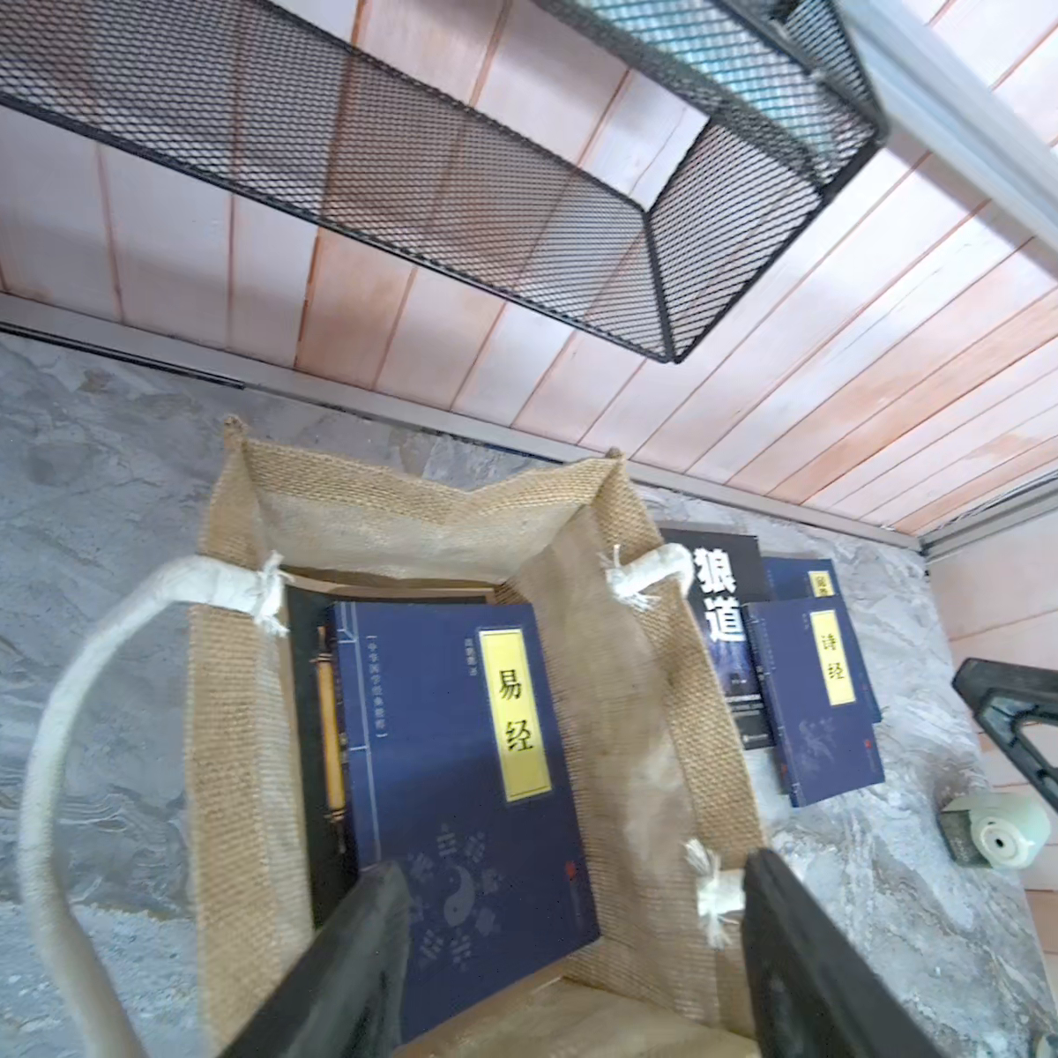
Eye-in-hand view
For moving the navy book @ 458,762 to the canvas bag @ 534,534, state the direction in the image: up or down. Up.
Is the 200 mm opening of the gripper wide enough for the navy book? Reply YES or NO. YES.
